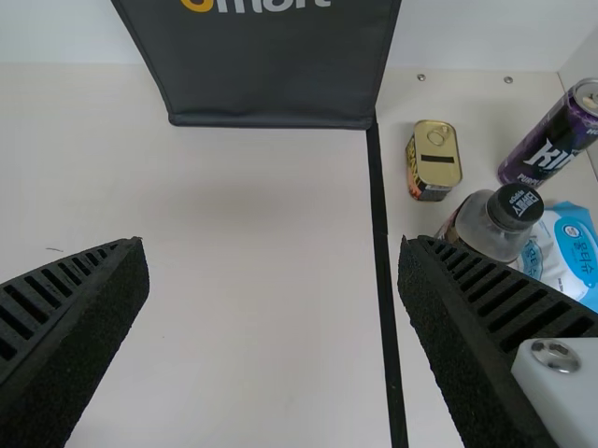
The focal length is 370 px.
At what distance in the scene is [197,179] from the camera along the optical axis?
1.656 feet

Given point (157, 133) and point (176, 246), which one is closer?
point (176, 246)

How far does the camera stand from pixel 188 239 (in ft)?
1.537

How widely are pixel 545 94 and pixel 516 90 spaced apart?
4.6 cm

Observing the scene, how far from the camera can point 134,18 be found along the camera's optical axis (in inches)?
15.52

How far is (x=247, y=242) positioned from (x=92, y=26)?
401mm

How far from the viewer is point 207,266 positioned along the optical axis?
45.4cm

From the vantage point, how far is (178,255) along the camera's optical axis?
18.08 inches

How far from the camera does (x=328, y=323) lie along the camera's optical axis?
1.401 ft

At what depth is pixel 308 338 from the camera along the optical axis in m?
0.420

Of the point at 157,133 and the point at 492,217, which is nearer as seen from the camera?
the point at 492,217

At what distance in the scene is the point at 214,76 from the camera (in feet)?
1.528

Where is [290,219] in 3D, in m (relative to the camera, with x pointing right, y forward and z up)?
(-0.013, 0.481, 0.005)

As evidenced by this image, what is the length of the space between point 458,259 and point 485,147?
50.9 cm

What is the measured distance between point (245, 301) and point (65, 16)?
48.3 cm

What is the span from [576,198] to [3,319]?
61.9cm

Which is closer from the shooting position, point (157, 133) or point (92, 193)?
point (92, 193)

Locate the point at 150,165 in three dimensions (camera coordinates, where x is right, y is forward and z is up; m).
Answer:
(-0.209, 0.513, 0.081)

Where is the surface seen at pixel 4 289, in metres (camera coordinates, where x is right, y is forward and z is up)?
(-0.065, 0.079, -0.014)

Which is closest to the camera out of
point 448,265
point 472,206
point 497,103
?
point 448,265

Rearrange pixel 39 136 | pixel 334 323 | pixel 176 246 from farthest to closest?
1. pixel 39 136
2. pixel 176 246
3. pixel 334 323

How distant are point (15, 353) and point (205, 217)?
1.385 ft

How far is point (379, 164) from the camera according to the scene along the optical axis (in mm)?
519
